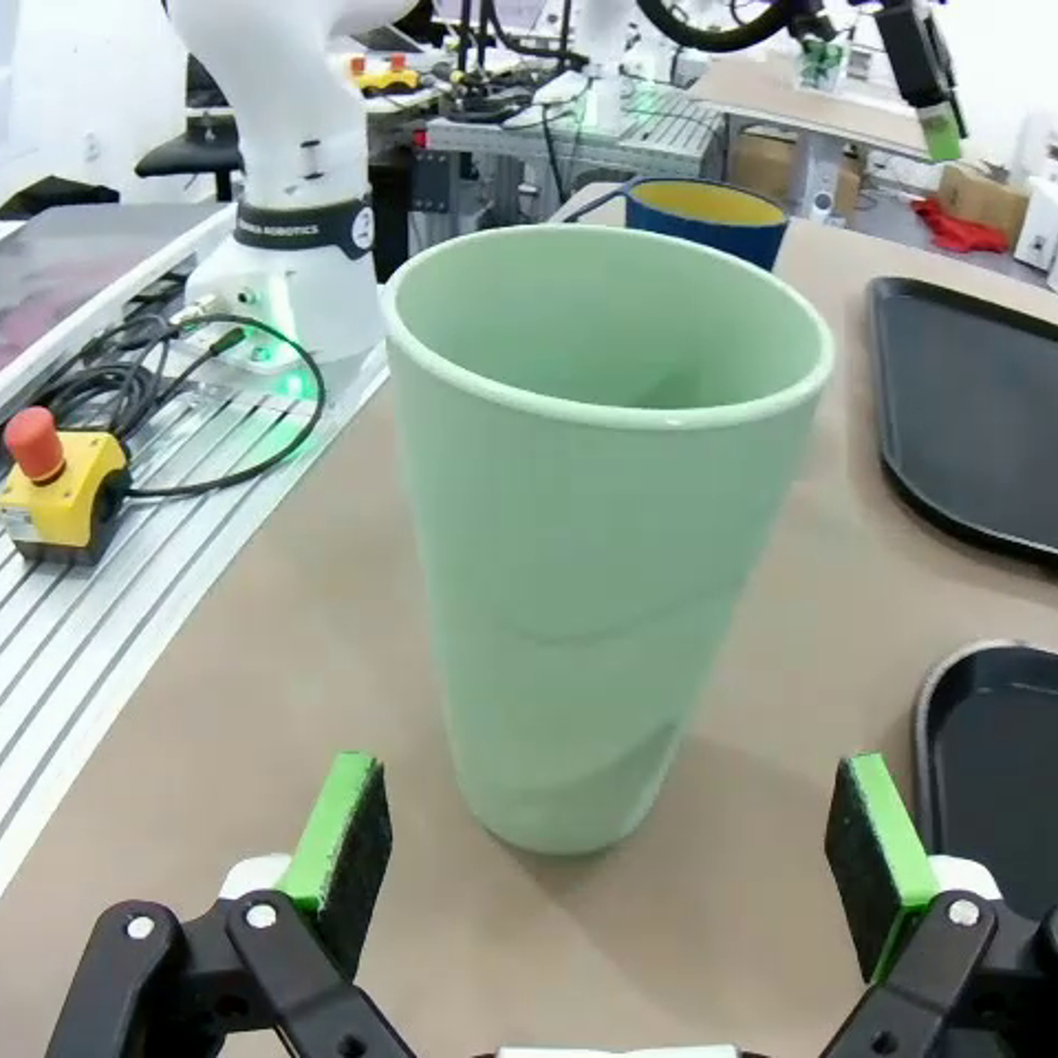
Q: If the dark blue mug is the reference, is the mint-green tumbler farther from the camera or closer?
A: closer
Q: The mint-green tumbler is staying where it is; to get the black tray at pixel (1030, 439) there, must it go farther from the camera or closer to it?
A: closer
Q: With respect to the mint-green tumbler, is the black tray at pixel (1030, 439) on the right or the left as seen in the photo?
A: right
Q: To reach the black tray at pixel (1030, 439), which way would the dark blue mug need to slide across the image, right or left?
A: right
Q: Is the mint-green tumbler narrow enough for gripper fingers that max out at 0.03 meters?
A: no
Q: Does the dark blue mug need to move down or up in the image so that it reaches the mint-green tumbler?
A: down
Q: If you start at the dark blue mug and move toward the black tray at pixel (1030, 439) in the picture, do you go down or up?
A: down
